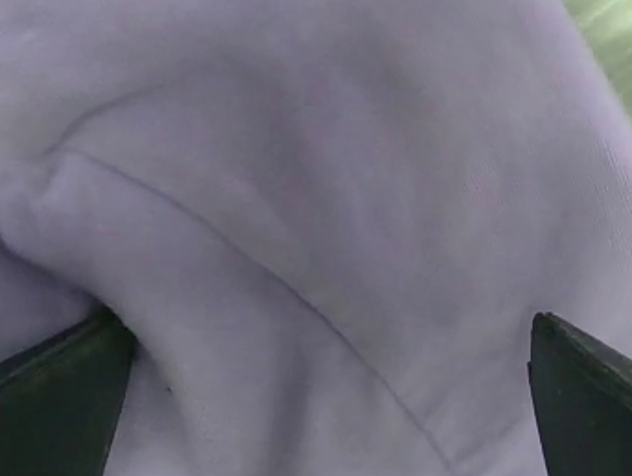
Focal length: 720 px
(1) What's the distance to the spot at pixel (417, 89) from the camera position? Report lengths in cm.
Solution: 13.8 cm
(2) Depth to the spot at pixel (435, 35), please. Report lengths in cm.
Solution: 13.6 cm
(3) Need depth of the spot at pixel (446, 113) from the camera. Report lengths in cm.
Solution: 14.1 cm
